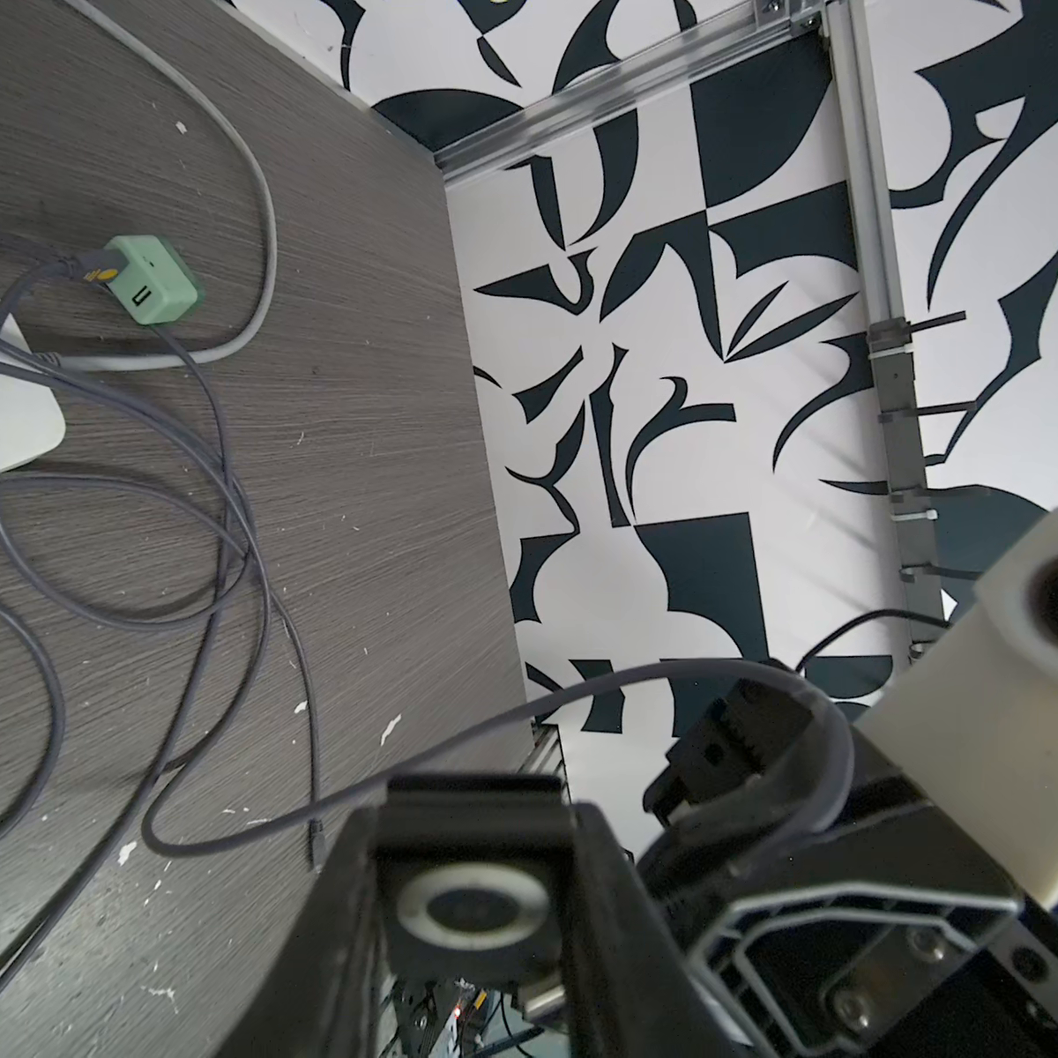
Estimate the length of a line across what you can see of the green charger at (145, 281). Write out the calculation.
Actual size ≈ 4.6 cm
Edge pixels: (123, 307), (174, 249)
Size in the image = √((174 - 123)² + (307 - 249)²) = 77 px
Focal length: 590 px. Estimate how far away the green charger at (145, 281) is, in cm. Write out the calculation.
Depth = focal length · actual size / size in the image = 590 · 4.6 / 77 = 35.2 cm
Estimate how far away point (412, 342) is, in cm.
64.3
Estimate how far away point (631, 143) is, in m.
0.705
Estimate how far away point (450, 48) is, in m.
0.595
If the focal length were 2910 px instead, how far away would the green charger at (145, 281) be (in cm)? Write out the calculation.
Depth = focal length · actual size / size in the image = 2910 · 4.6 / 77 = 173.8 cm
